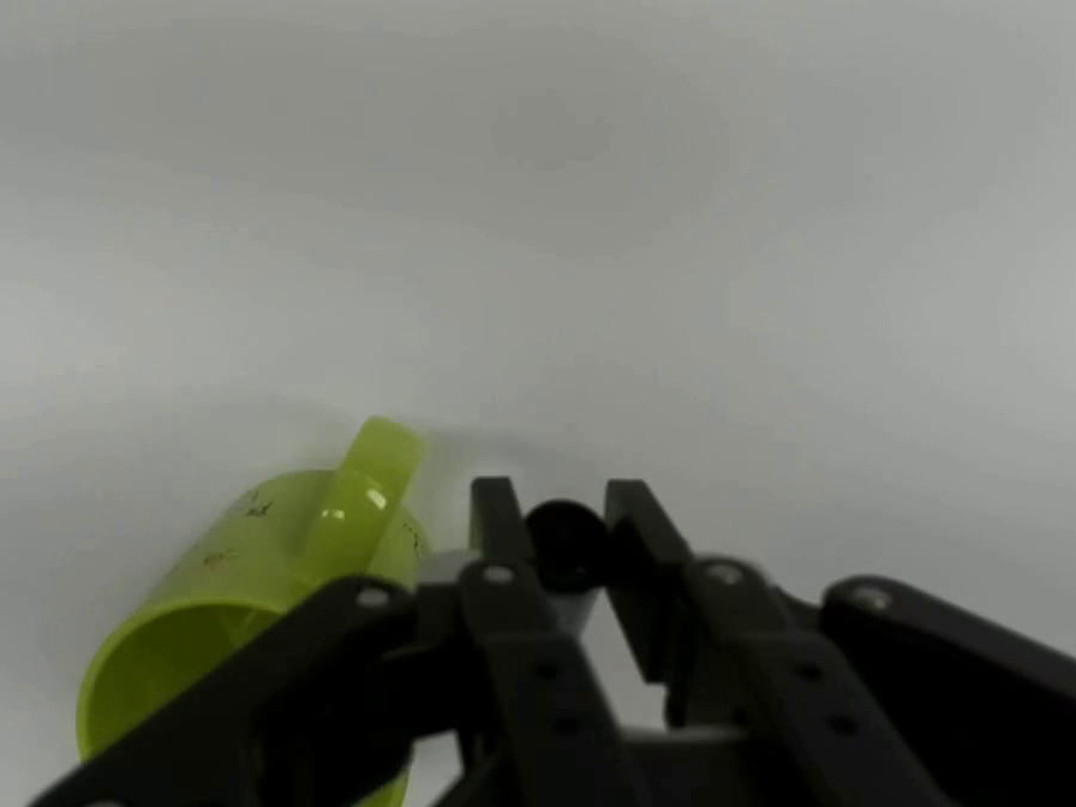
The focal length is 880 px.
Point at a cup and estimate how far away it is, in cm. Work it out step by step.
Position in the image: (282, 541)
Edges: (81, 686), (401, 497)
Apparent size = sqrt((401 - 81)^2 + (686 - 497)^2) = 372 px
True size ≈ 9.2 cm
Distance = focal length * true size / apparent size = 880 * 9.2 / 372 = 21.8 cm
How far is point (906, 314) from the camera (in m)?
0.257
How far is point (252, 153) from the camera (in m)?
0.269
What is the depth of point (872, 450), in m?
0.269
